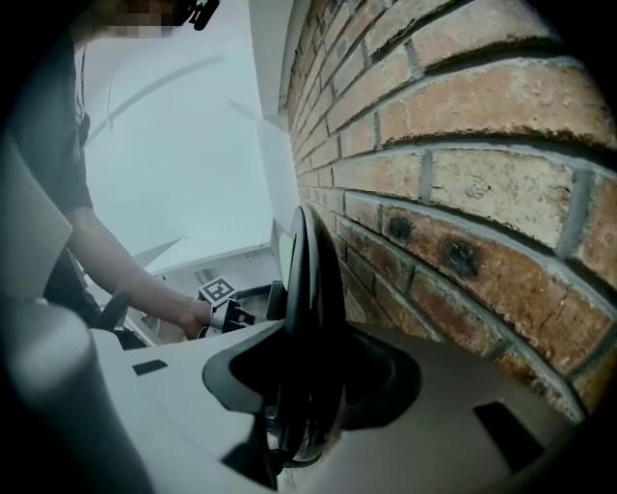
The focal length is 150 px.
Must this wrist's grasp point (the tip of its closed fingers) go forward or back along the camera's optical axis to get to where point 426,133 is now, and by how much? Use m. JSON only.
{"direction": "back", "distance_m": 0.024}

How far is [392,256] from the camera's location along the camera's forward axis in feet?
0.567

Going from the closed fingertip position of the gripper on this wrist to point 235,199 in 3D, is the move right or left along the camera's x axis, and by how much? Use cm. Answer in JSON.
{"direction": "left", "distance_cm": 52.5}

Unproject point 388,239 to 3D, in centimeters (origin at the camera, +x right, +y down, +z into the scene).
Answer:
(10.0, -1.3, 17.6)

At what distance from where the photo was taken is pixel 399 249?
158 mm

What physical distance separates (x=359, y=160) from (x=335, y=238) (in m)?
0.222

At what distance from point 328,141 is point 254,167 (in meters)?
0.787

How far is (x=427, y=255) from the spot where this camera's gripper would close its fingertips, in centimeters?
12.9

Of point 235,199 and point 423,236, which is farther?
point 235,199

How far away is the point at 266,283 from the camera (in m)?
1.302

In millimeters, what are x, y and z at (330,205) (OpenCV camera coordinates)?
(48, -113, 364)

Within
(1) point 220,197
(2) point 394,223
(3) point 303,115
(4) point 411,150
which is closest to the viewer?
(4) point 411,150

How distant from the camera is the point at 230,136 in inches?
29.64

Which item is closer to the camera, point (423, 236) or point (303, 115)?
point (423, 236)

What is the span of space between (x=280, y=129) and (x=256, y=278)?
1.167 m

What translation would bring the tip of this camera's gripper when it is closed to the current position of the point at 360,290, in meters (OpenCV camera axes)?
(0.110, 0.034, 0.185)

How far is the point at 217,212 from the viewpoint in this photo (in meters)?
0.927

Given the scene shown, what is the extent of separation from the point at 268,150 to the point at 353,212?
82.1 cm

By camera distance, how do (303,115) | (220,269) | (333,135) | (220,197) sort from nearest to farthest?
1. (333,135)
2. (303,115)
3. (220,197)
4. (220,269)

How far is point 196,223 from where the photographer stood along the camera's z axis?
36.07 inches

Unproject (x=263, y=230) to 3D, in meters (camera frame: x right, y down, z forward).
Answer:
(-0.245, -0.100, 0.716)

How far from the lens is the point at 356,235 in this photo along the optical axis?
263 mm

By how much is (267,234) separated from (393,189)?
576 mm

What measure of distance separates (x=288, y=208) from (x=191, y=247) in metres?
0.637

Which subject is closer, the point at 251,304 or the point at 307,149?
the point at 307,149

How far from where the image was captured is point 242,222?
96.8 centimetres

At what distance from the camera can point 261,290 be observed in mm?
1315
